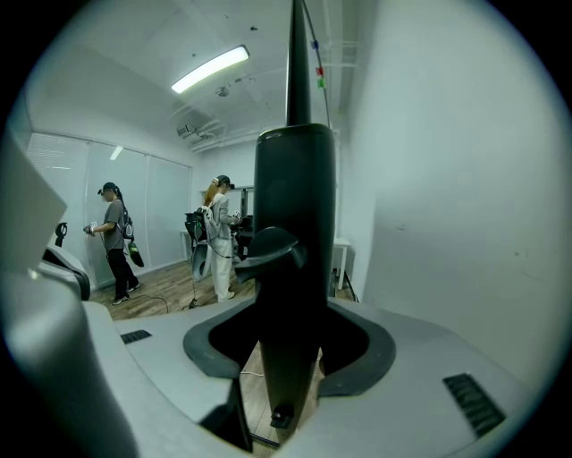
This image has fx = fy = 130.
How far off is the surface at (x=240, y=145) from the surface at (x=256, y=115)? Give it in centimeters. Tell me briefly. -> Approximately 80 cm.
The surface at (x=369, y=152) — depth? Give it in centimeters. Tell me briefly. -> About 137 cm.
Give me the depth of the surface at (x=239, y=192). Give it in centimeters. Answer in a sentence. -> It's roughly 306 cm from the lens.
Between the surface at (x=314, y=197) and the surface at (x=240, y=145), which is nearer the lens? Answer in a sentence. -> It looks like the surface at (x=314, y=197) is nearer.
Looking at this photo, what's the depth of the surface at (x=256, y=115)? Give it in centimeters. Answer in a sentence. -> It's 259 cm away.
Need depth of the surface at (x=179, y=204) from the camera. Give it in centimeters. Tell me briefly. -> Looks like 274 cm.
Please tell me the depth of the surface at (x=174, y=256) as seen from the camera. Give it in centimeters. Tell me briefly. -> Depth: 264 cm.
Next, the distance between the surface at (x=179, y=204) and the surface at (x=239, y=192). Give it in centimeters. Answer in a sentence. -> I get 156 cm.
